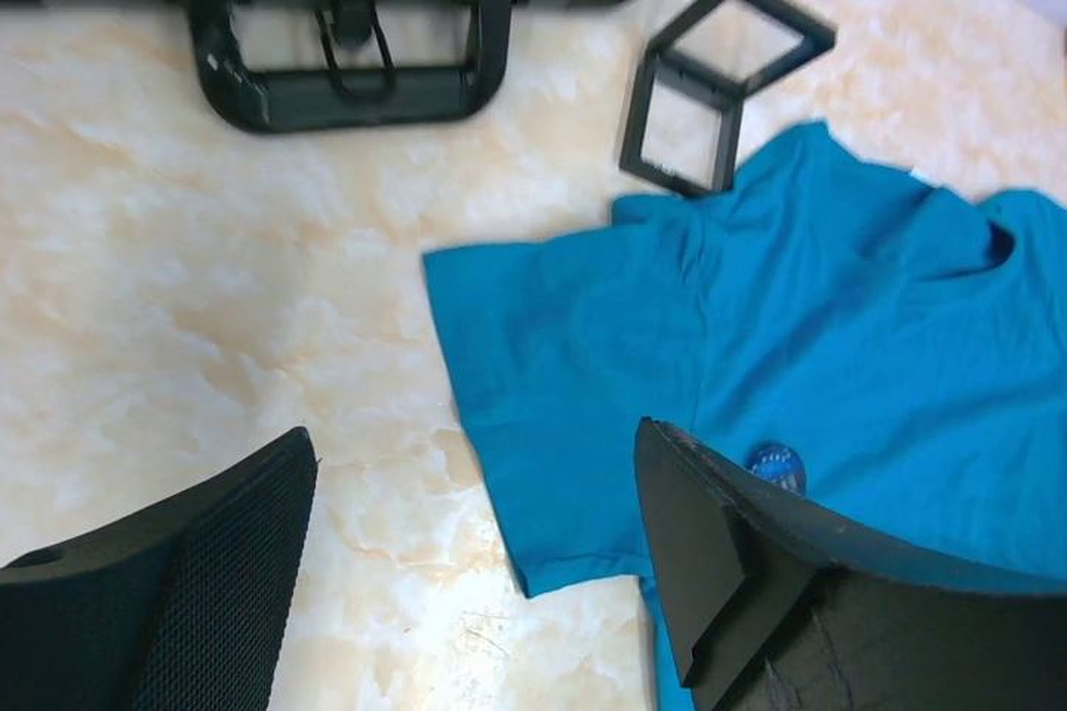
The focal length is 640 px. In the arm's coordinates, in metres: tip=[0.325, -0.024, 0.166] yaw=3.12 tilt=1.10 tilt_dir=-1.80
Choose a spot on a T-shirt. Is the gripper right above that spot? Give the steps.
T-shirt: pixel (827, 311)
Going straight down, the gripper lands at: (363, 458)
Gap right in the picture ≈ 0.277 m
Gap up in the picture ≈ 0.090 m
Picture right, in the arm's axes = (cos(yaw), sin(yaw)) = (cos(3.12), sin(3.12)) = (-1.000, 0.022)
Picture up, in the arm's axes = (-sin(yaw), cos(yaw)) = (-0.022, -1.000)
Move = gap right × picture right + gap up × picture up = 0.277 × (-1.000, 0.022) + 0.090 × (-0.022, -1.000) = (-0.279, -0.084) m
Goal = tip + move = (0.325, -0.024) + (-0.279, -0.084) = (0.046, -0.108) m
Distance to move = √((-0.279)² + (-0.084)²) = 0.291 m
Lined up (within 0.02 m)? 0.291 ≥ 0.02, so no
